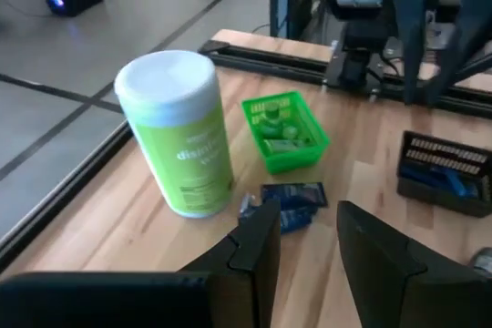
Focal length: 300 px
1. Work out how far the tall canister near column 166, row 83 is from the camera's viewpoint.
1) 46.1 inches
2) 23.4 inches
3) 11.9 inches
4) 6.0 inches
3
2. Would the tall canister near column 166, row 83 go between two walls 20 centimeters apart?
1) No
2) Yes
2
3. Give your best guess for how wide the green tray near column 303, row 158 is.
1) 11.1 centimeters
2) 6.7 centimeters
1
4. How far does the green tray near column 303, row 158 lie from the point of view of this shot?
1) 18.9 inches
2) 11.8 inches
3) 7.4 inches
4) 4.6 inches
1
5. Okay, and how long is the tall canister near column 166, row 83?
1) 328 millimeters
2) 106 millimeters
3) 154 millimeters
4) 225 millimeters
4
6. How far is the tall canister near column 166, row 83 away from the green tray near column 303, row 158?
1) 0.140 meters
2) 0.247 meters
2
